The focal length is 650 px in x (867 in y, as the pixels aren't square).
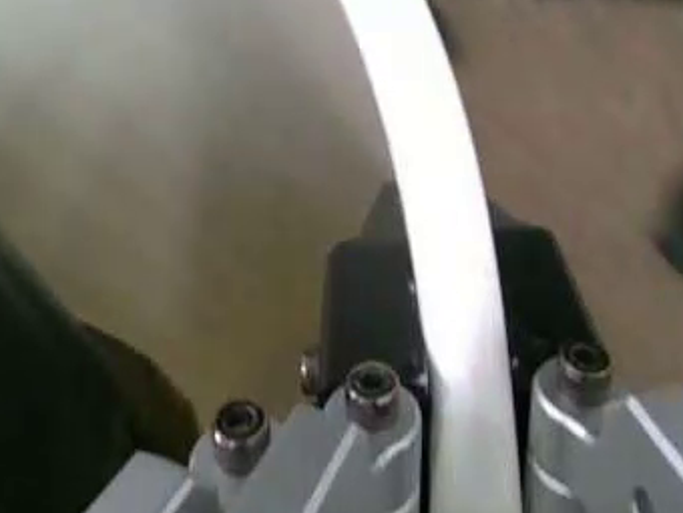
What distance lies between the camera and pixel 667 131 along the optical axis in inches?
15.26

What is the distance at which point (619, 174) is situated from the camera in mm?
388

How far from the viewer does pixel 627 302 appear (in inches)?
14.50

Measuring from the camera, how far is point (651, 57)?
402 millimetres

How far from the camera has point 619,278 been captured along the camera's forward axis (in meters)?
0.37

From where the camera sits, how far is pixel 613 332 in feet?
1.20

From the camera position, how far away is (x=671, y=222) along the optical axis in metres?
0.37
